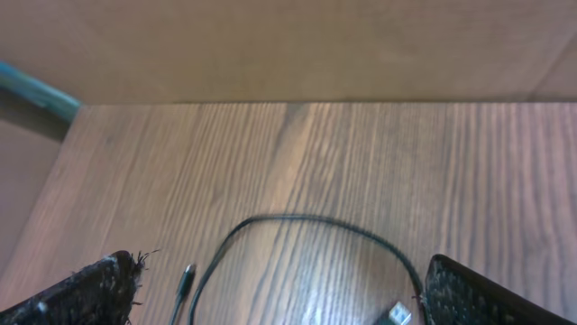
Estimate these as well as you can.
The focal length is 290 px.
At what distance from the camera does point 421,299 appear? about 21.8 cm
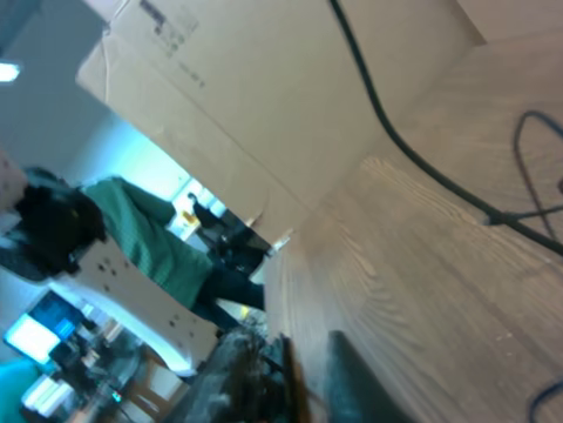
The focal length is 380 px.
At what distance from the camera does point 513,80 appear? about 68.3 cm
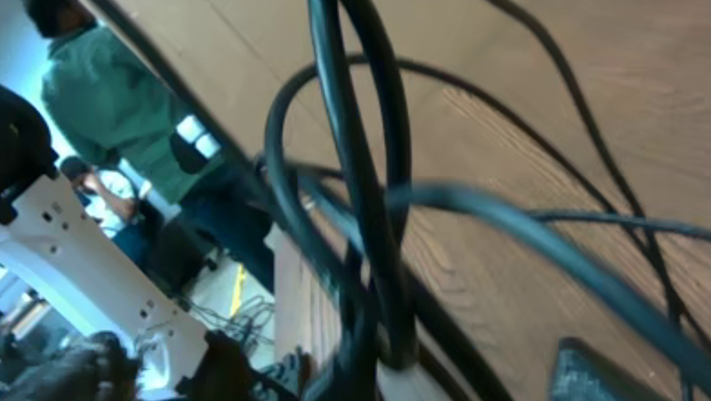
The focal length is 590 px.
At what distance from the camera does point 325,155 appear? about 108.6 cm
